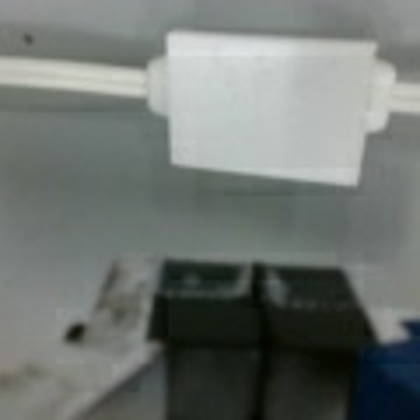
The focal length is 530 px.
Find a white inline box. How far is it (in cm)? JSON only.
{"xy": [264, 110], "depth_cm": 11.5}
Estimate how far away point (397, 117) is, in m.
0.142
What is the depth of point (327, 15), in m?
0.129
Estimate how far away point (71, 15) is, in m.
0.132
